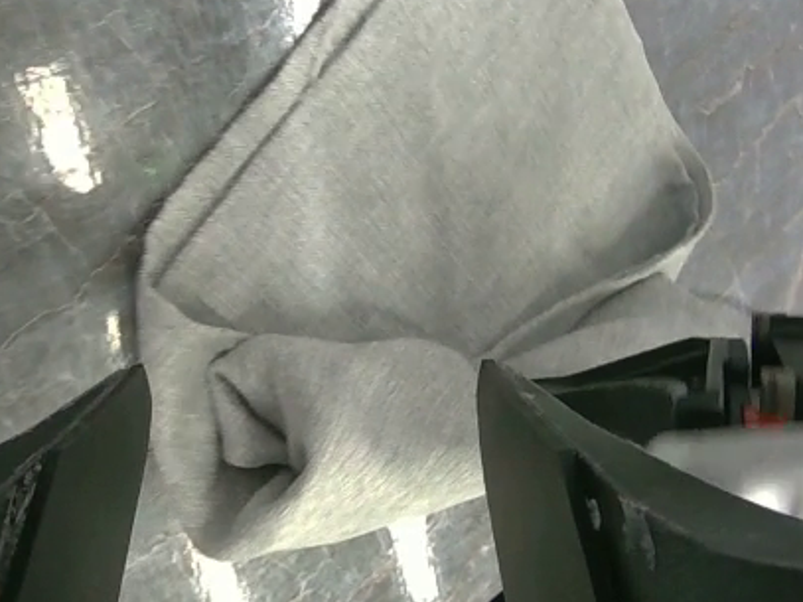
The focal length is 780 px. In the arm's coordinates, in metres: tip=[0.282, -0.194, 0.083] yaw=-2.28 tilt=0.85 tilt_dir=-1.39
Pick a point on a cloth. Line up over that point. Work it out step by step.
Cloth: pixel (460, 182)
Going straight down, the gripper lands at: (152, 300)
Offset right in the image ≈ 0.117 m
Offset up in the image ≈ 0.022 m
Image right, in the arm's axes = (cos(yaw), sin(yaw)) = (cos(-2.28), sin(-2.28)) = (-0.651, -0.759)
Image up, in the arm's axes = (-sin(yaw), cos(yaw)) = (0.759, -0.651)
Move = offset right · image right + offset up · image up = 0.117 · (-0.651, -0.759) + 0.022 · (0.759, -0.651) = (-0.059, -0.103) m
Goal = tip + move = (0.282, -0.194) + (-0.059, -0.103) = (0.223, -0.297) m
Length of the move = √((-0.059)² + (-0.103)²) = 0.119 m
Lined up before the move (within 0.02 m)? 0.119 ≥ 0.02, so no
